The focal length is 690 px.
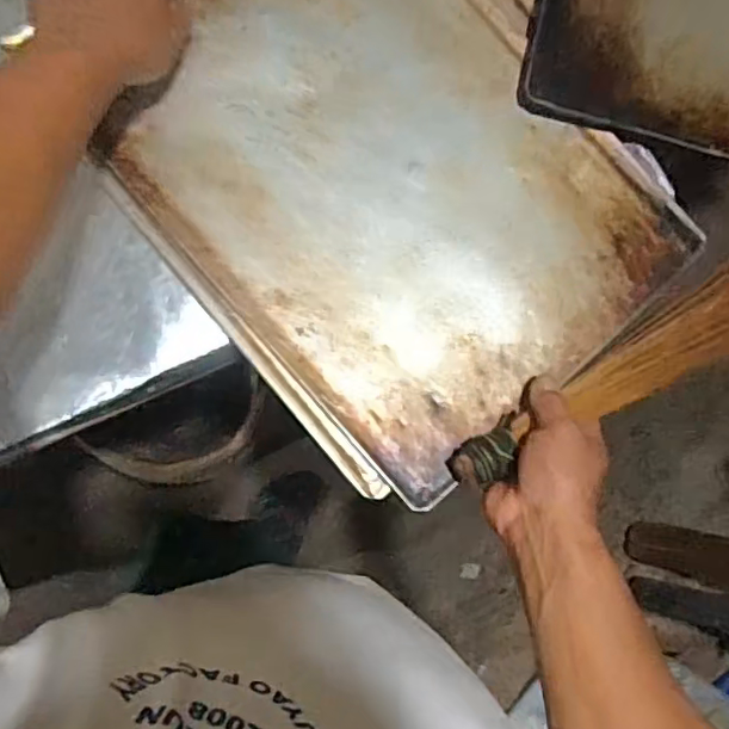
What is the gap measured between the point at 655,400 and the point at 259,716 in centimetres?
143.9

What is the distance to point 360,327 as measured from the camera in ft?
1.757

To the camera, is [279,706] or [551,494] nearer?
[279,706]

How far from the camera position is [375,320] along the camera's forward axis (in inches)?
21.16

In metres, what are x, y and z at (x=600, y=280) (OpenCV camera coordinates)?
(0.190, -0.066, 0.563)

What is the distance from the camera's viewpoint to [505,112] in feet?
1.892

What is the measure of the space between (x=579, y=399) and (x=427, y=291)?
143mm

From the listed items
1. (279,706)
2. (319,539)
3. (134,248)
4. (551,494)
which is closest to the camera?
(279,706)

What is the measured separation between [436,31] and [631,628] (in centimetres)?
47.5

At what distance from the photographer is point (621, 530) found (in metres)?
1.493

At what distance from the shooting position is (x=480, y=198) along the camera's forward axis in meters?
0.564

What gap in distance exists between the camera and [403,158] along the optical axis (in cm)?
56.3

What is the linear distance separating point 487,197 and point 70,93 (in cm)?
31.2

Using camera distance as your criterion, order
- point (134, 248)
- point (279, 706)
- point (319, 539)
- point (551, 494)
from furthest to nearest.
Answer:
point (319, 539) → point (134, 248) → point (551, 494) → point (279, 706)

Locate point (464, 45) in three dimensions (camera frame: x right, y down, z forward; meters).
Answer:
(0.083, -0.263, 0.584)

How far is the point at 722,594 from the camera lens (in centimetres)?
133.9

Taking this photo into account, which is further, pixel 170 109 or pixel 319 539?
pixel 319 539

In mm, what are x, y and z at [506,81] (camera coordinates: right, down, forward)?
(117, -232, 582)

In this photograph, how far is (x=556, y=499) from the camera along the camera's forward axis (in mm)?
442

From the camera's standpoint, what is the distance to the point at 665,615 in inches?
57.24

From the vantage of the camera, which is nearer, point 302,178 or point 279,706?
point 279,706

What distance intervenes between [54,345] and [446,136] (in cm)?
35.1

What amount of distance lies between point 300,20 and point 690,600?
1.332 metres
